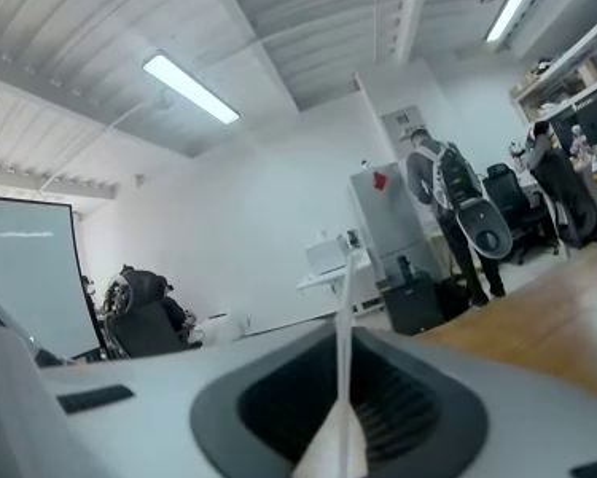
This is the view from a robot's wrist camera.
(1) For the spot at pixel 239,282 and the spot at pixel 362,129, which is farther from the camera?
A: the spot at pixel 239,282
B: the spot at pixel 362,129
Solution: A
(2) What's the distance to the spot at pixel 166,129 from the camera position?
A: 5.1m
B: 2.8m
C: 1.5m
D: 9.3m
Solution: B
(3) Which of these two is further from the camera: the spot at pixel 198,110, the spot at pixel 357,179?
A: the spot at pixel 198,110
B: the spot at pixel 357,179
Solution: A
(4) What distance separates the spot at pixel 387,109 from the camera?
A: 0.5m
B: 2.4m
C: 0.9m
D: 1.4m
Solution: B
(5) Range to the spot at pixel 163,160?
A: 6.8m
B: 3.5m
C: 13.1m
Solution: B
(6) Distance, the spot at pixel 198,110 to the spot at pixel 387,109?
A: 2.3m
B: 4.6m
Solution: A
